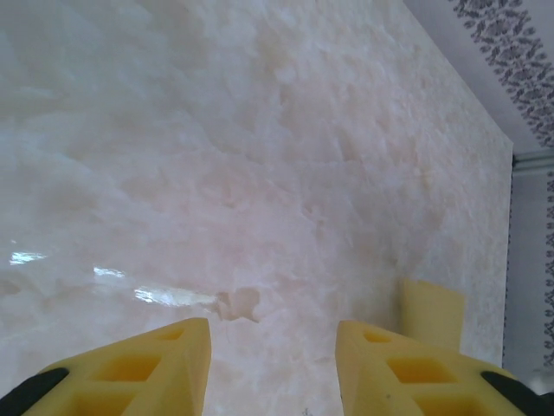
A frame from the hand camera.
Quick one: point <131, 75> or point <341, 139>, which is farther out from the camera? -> Point <341, 139>
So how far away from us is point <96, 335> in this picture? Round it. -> 20 cm
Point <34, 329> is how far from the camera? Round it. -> 18 cm
